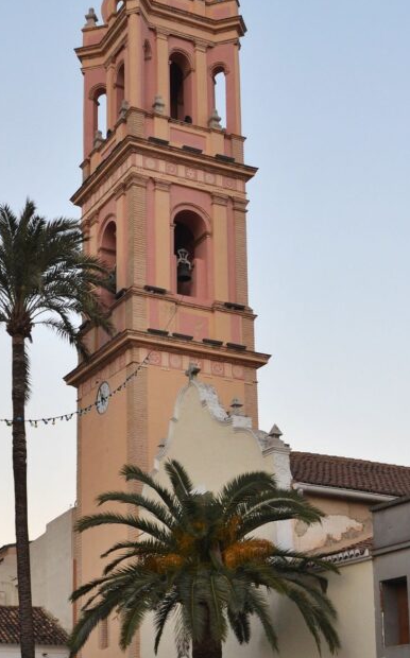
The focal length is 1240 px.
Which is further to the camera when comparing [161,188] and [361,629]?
[161,188]

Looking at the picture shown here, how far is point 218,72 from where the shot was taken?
41432 mm

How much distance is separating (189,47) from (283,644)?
2141cm

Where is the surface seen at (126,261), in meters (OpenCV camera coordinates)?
(-2.24, -1.94, 35.81)

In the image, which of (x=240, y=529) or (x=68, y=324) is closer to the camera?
(x=240, y=529)

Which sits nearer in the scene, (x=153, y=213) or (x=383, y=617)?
(x=383, y=617)

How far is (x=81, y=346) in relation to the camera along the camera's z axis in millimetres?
34807

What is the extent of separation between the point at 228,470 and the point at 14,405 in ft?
18.7

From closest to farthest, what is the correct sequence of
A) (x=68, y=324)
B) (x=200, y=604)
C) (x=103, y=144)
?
(x=200, y=604), (x=68, y=324), (x=103, y=144)

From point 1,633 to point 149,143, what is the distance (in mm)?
16793

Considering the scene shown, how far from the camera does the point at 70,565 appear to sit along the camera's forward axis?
42.3 meters

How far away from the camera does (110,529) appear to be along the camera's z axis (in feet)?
112

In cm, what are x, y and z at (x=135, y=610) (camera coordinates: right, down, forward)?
(-127, 515, 2263)

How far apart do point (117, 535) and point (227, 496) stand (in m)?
10.4

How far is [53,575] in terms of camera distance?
44.0m

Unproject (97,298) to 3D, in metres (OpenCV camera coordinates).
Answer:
(-3.08, -0.86, 35.56)

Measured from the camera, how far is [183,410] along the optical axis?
33.1 metres

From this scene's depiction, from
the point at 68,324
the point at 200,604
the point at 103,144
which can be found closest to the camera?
the point at 200,604

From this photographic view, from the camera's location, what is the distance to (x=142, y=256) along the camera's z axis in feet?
117

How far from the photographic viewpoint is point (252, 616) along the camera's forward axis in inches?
1089

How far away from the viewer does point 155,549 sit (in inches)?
942

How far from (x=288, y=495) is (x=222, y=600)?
9.64 feet

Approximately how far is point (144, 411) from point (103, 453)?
2.51m
